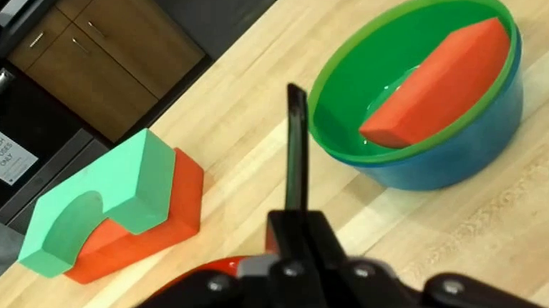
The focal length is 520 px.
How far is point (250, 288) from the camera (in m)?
0.13
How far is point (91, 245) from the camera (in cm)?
46.7
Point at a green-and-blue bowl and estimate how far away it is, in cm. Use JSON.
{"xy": [434, 167], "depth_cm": 28.0}
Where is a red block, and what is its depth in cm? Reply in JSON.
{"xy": [182, 203], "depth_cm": 43.3}
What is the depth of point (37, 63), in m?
2.54
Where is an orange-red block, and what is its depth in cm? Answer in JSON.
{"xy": [440, 86], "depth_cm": 26.8}
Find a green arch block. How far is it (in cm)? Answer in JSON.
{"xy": [105, 196], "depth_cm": 41.7}
